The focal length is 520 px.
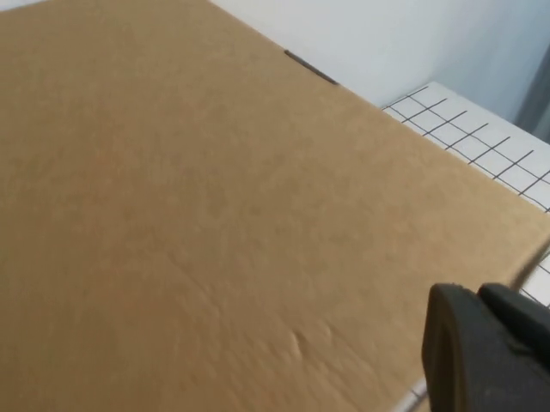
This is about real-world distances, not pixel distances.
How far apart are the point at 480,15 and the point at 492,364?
2.635 ft

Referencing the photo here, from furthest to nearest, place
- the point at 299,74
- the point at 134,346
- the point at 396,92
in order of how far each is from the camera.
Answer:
1. the point at 396,92
2. the point at 299,74
3. the point at 134,346

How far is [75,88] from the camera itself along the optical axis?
291 millimetres

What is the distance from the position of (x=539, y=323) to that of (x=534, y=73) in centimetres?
111.5

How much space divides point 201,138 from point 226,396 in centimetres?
13.9

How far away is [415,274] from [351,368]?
0.056 meters

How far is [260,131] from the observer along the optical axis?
28.2 centimetres

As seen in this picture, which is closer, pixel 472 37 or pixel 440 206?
pixel 440 206

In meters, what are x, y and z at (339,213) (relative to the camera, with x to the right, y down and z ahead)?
(0.033, 0.000, 0.247)

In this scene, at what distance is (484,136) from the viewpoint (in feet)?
2.384

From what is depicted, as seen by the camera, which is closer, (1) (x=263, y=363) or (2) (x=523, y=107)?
(1) (x=263, y=363)

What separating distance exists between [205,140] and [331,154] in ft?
0.218

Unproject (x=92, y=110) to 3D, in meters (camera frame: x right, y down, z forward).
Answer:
(-0.094, -0.055, 0.279)

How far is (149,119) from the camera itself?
0.278 metres

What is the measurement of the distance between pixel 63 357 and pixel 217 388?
0.055 m

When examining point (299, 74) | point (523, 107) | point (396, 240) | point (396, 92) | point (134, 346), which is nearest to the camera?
point (134, 346)

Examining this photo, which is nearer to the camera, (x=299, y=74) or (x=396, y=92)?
(x=299, y=74)

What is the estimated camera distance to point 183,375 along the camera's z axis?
184mm

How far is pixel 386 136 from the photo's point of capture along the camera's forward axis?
0.956 feet

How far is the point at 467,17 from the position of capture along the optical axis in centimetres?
74.7

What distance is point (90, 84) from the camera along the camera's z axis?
0.295m

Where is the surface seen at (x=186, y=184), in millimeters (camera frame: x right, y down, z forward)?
(-40, -14, 248)

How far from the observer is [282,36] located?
0.515 m
